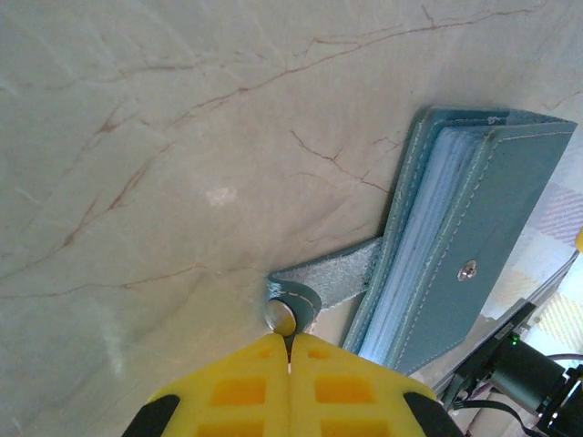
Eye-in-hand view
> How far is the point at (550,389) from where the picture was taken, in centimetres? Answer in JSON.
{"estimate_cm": 36.4}
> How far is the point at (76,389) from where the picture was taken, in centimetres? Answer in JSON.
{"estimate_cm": 6.8}
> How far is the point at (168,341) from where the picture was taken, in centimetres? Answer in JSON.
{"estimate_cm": 7.7}
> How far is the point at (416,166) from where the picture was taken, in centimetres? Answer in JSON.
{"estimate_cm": 10.1}
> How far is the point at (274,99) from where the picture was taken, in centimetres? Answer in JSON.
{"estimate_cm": 6.6}
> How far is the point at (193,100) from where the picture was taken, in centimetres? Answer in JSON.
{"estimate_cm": 5.6}
